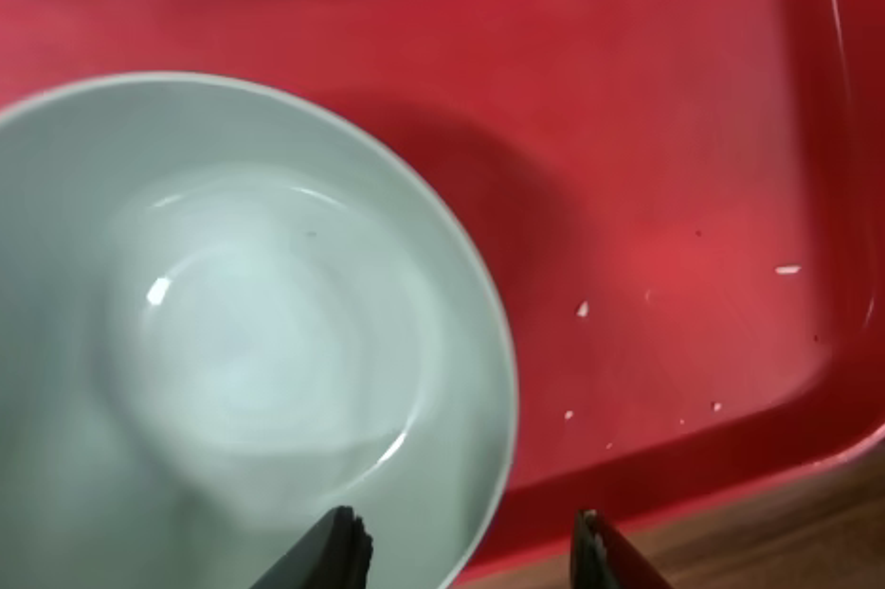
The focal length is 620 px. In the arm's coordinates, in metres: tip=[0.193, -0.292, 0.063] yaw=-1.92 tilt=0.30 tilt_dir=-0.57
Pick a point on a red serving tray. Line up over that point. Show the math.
Red serving tray: at (677, 133)
Going straight down, the gripper lands at: (451, 431)
Gap right in the picture: about 0.057 m
Gap up in the picture: about 0.072 m
Picture right, in the arm's axes = (cos(yaw), sin(yaw)) = (cos(-1.92), sin(-1.92)) = (-0.342, -0.940)
Picture up, in the arm's axes = (-sin(yaw), cos(yaw)) = (0.940, -0.342)
Move = gap right * picture right + gap up * picture up = 0.057 * (-0.342, -0.940) + 0.072 * (0.940, -0.342) = (0.048, -0.078) m
Goal = tip + move = (0.193, -0.292) + (0.048, -0.078) = (0.241, -0.370) m
Length of the move = sqrt(0.048^2 + (-0.078)^2) = 0.092 m
Lined up before moving (within 0.02 m)? 0.092 >= 0.02, so no
